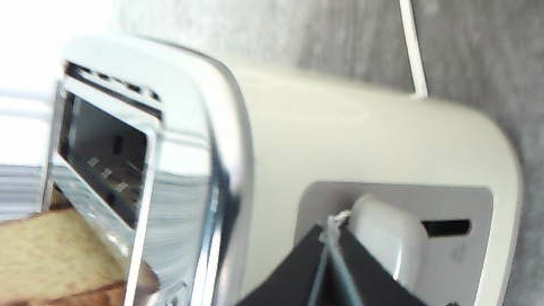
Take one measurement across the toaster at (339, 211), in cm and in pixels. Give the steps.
Physical size ~ 26.3 cm
Endpoints: (45, 172), (516, 236)
Size in pixels = sqrt((516 - 45)**2 + (236 - 172)**2) = 475 px
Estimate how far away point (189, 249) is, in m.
0.16
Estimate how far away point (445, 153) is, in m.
0.21
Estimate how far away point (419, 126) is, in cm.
21.4
